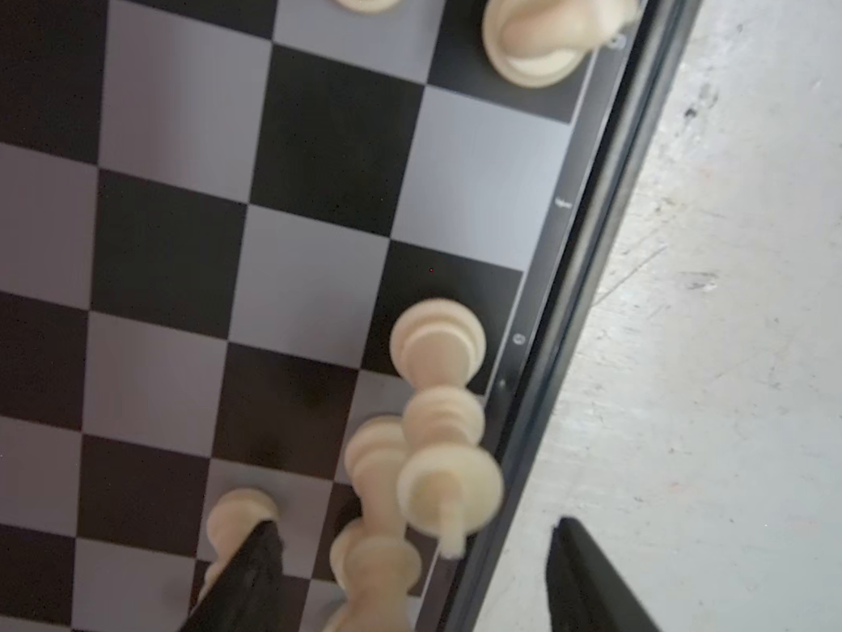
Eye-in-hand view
up or down in the image to move the gripper away from the board at pixel column 53, row 197?
a. up b. down
-> b. down
To back the gripper away from the board at pixel column 53, row 197 along the image's horizontal axis, should it move left or right?
a. left b. right
-> b. right
